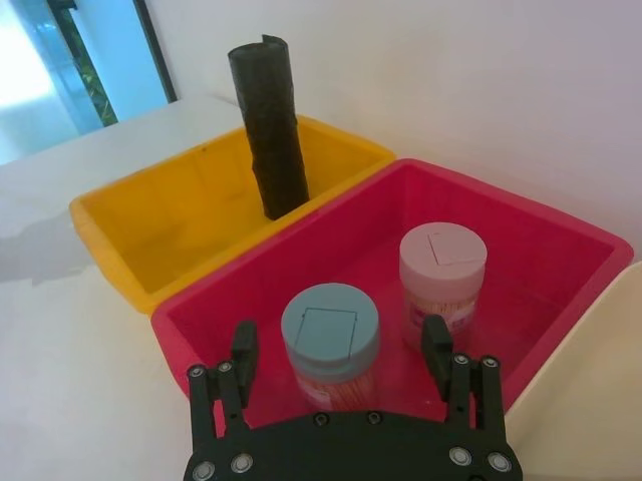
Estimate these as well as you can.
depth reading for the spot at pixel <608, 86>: 27 centimetres
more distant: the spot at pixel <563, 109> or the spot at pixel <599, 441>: the spot at pixel <563, 109>
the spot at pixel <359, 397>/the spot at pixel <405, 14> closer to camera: the spot at pixel <359, 397>
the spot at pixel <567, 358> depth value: 20 centimetres
